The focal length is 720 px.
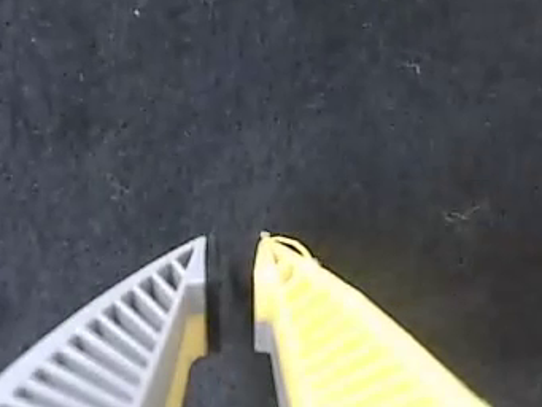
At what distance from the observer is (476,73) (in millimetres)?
139

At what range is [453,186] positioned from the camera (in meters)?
0.138

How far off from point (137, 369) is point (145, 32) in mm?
77

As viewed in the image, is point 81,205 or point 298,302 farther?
point 81,205

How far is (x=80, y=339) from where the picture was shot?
10.3 cm

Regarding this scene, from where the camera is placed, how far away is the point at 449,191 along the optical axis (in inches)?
5.45

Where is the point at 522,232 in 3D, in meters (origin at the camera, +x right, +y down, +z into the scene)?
(0.046, 0.005, 0.137)

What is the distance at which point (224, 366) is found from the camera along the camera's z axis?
141mm

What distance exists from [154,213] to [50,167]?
0.025 m

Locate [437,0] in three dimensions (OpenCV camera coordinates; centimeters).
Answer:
(3.3, -4.0, 14.1)

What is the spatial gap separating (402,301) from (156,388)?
0.184ft

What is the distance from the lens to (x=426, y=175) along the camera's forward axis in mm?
139

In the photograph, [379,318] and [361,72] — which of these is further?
[361,72]

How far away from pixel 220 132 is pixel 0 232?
0.164 ft

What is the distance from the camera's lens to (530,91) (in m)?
0.138

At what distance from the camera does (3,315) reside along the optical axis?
0.148m

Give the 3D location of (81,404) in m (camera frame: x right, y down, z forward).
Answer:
(-0.023, 0.025, 0.091)

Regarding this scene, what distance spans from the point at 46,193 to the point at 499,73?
0.307 ft

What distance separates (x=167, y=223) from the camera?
14.5cm
